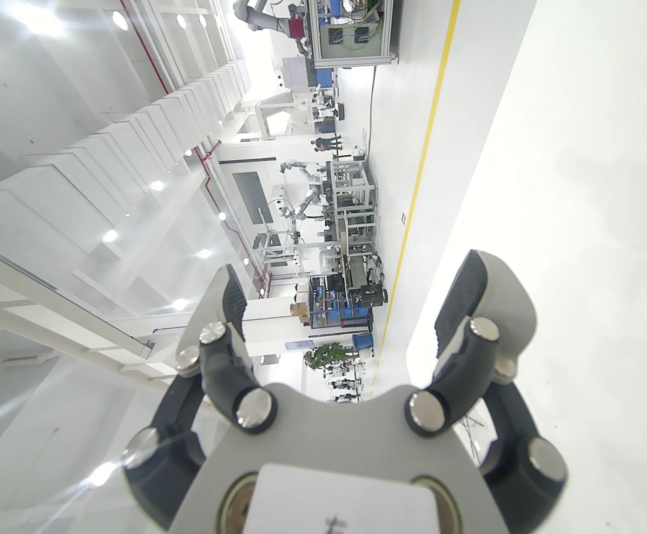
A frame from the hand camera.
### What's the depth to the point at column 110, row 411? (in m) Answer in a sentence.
The estimated depth of the point at column 110, row 411 from the camera is 3.92 metres.

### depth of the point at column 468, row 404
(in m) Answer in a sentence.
Seen from the camera, the point at column 468, row 404 lies at a depth of 0.06 metres.

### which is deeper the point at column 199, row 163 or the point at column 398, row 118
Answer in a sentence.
Comparing how far the point at column 199, row 163 and the point at column 398, row 118 are from the camera, the farther is the point at column 199, row 163.

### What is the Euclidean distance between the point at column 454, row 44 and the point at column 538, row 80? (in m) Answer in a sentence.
The point at column 454, row 44 and the point at column 538, row 80 sit about 1.87 metres from each other.

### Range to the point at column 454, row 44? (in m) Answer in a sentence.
In camera coordinates, the point at column 454, row 44 has a depth of 1.54 metres.

